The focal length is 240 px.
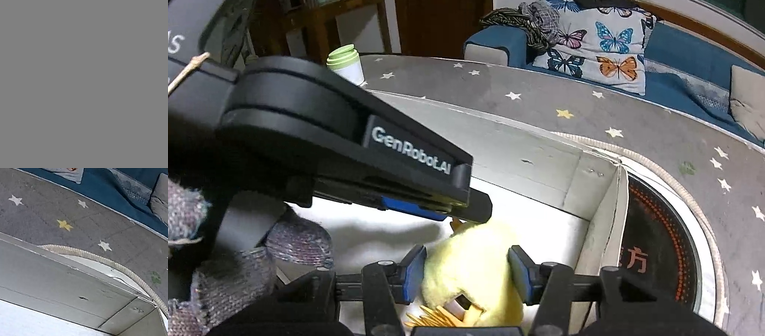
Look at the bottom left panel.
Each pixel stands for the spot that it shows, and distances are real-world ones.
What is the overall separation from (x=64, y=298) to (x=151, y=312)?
3.61 inches

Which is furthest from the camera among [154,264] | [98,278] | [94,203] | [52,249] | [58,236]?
[94,203]

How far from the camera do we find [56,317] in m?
0.23

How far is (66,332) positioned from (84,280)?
0.06 meters

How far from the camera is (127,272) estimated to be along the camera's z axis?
37.4 centimetres

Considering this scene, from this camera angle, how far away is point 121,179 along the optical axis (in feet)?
5.87

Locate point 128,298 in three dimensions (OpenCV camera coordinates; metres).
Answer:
(0.043, 0.043, 0.220)

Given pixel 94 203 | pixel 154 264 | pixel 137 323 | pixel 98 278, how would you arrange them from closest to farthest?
pixel 98 278 < pixel 137 323 < pixel 154 264 < pixel 94 203

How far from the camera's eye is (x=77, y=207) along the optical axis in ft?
1.44

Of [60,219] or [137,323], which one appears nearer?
[137,323]

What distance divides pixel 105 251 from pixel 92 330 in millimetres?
162

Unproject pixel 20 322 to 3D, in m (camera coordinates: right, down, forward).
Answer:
(-0.058, 0.064, 0.206)

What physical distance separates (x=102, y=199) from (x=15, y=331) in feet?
4.36

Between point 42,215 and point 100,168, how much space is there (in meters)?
1.48

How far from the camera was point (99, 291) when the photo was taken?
21.3 cm

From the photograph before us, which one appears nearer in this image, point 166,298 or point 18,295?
point 18,295

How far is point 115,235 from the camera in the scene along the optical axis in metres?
0.44

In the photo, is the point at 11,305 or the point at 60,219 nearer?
the point at 11,305

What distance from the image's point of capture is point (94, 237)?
1.295ft

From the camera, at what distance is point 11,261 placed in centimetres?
18.4

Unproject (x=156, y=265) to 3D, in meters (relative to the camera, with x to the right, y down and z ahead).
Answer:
(0.141, 0.023, 0.452)

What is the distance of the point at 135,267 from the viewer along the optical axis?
0.40 meters

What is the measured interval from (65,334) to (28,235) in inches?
5.70
